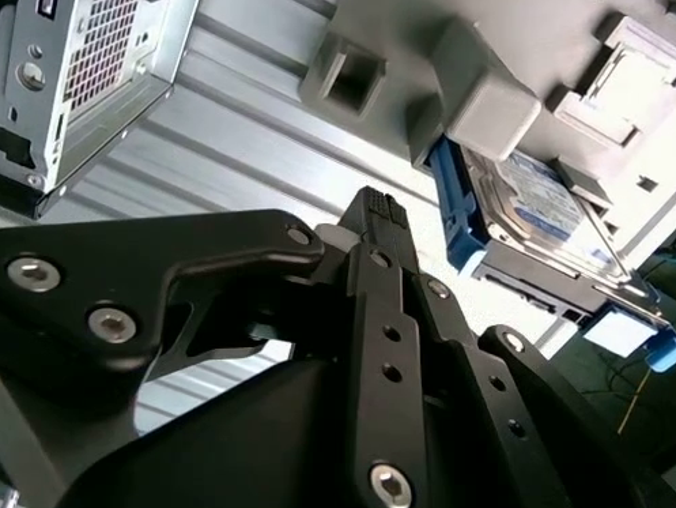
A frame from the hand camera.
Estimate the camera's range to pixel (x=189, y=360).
Around 100 mm.
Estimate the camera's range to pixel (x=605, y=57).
Around 319 mm.
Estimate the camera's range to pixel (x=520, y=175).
Around 309 mm.
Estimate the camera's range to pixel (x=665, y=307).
Around 1395 mm.
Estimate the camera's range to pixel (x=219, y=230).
Around 102 mm.
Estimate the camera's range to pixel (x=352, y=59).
Around 321 mm.
